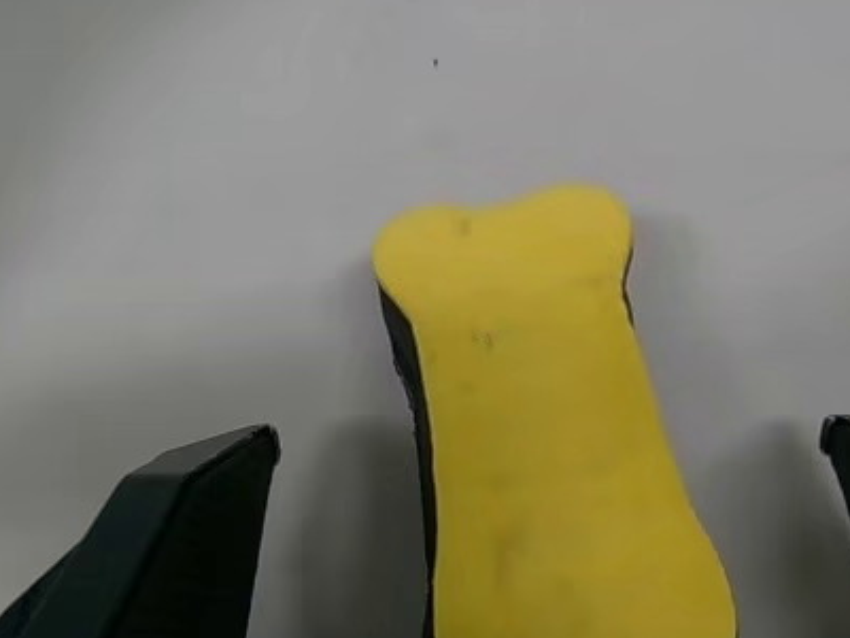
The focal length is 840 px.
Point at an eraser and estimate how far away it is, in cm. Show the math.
Location: (549, 458)
Edges: (421, 481), (671, 442)
Size in the image = √((671 − 421)² + (481 − 442)²) = 253 px
Physical size ≈ 2.9 cm
Distance = focal length × physical size ÷ size in the image = 840 × 2.9 ÷ 253 = 9.6 cm
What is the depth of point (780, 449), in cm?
11.1
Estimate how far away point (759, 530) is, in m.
0.106
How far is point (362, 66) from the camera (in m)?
0.162
